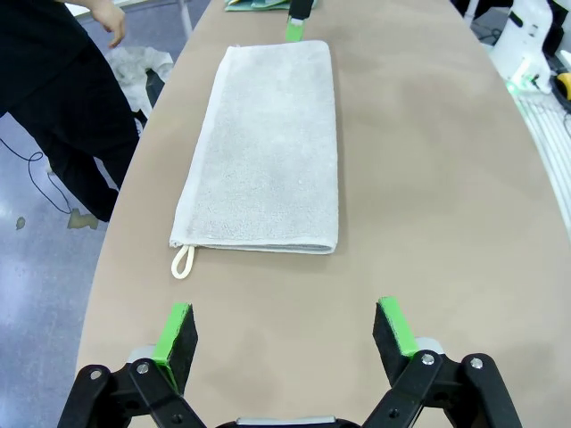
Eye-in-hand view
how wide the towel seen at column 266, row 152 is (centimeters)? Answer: ~17.8 centimeters.
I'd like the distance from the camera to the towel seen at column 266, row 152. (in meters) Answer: ~0.389 meters.
